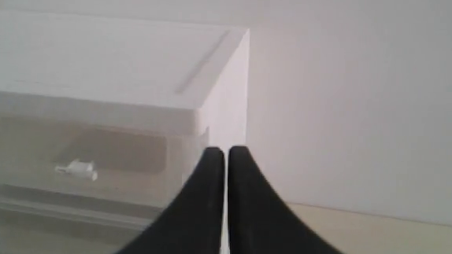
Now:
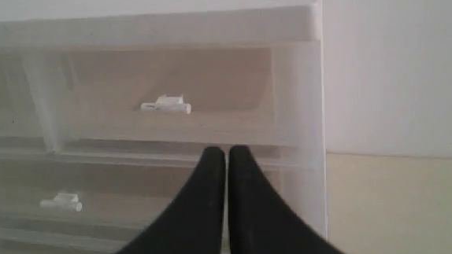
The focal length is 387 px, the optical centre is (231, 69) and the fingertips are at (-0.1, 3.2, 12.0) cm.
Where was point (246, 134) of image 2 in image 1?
[145, 198]
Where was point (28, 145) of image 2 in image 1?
out of view
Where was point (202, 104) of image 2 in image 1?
[109, 170]
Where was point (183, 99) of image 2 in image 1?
[92, 165]
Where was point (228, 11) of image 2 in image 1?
[132, 105]
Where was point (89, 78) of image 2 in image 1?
[12, 137]
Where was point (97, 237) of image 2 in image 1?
out of view
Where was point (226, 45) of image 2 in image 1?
[128, 130]
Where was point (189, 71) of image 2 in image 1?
[99, 141]
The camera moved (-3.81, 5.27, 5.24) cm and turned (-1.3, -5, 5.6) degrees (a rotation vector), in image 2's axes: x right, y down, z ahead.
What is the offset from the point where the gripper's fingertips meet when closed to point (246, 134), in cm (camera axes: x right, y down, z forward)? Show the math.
Same point in image 1: (145, 198)
Lens distortion: small
Corrected for the turn = (145, 198) rotated by (1.3, 5, -5.6) degrees = (193, 193)
Disparity in y = 193 - 134 = 59 px
Pixels from centre = 193 - 69 = 124 px
Depth = (focal length · move down - pixels from centre · move ahead) / disparity = (387 · 5.27 - 124 · 5.24) / 59 = (2039.49 - 649.76) / 59 = 1389.73 / 59 = 23.6 cm
Right of the camera = (x - centre x) · depth / focal length = (246 - 231) · 23.6 / 387 = 0.9 cm
Down from the camera = (y - centre y) · depth / focal length = (134 - 69) · 23.6 / 387 = 4.0 cm
Offset = (right, down, depth) - fingertips = (0.9, 4.0, 23.6) - (-0.1, 3.2, 12.0) = (1.0, 0.8, 11.6) cm
Would closing now pinch that exact spot? no
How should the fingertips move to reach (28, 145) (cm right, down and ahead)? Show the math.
Same point in image 1: out of view, so can't triangulate
Depth by eye ≈ 28.1 cm
Right of the camera ≈ -14.5 cm
Down from the camera ≈ 5.5 cm
Offset = (right, down, depth) - fingertips = (-14.5, 5.5, 28.1) - (-0.1, 3.2, 12.0) = (-14.4, 2.3, 16.1) cm
Would closing now pinch that exact spot? no
